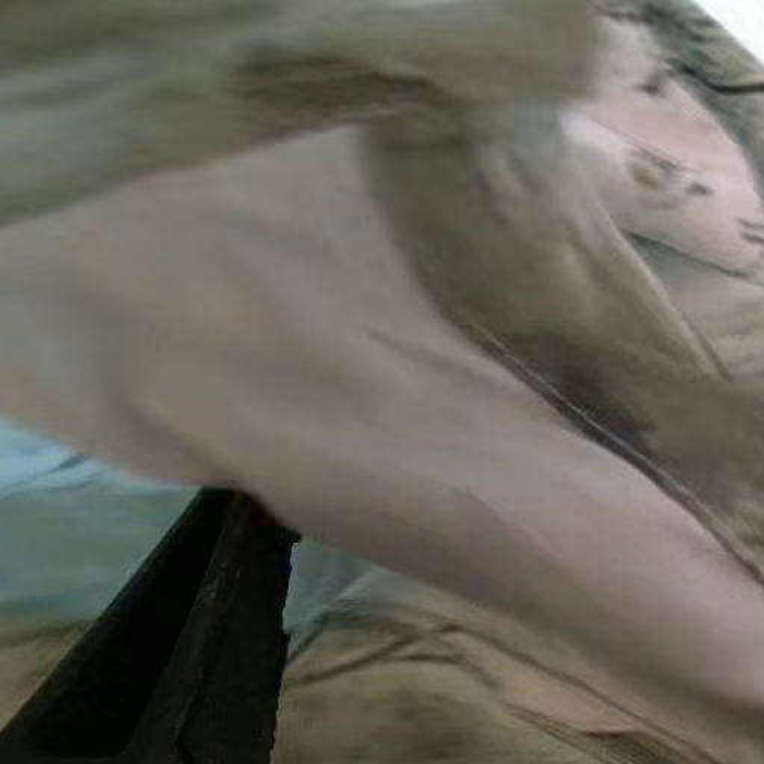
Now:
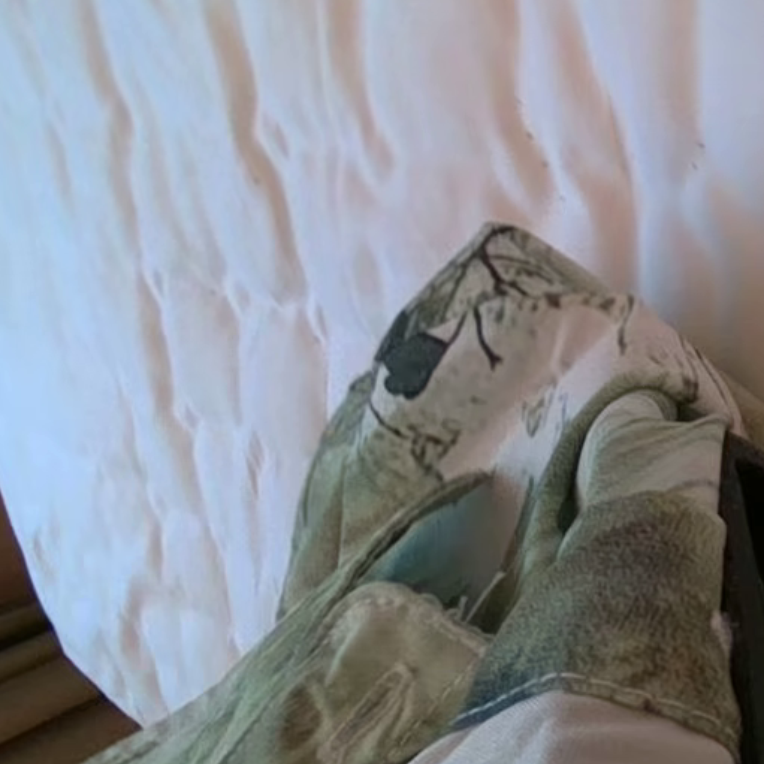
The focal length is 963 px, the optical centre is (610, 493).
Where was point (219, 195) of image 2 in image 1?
out of view
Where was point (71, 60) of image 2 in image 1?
out of view
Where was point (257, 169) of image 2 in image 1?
out of view
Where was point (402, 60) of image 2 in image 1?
out of view
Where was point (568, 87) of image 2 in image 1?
out of view
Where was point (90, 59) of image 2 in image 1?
out of view
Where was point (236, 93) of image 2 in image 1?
out of view
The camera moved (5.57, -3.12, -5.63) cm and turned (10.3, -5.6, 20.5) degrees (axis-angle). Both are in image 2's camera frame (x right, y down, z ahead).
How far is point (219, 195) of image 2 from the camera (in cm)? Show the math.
Same point in image 1: out of view, so can't triangulate
Depth by eye ~ 36.3 cm
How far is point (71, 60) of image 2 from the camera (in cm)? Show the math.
Same point in image 1: out of view, so can't triangulate
Depth by eye ~ 40.8 cm
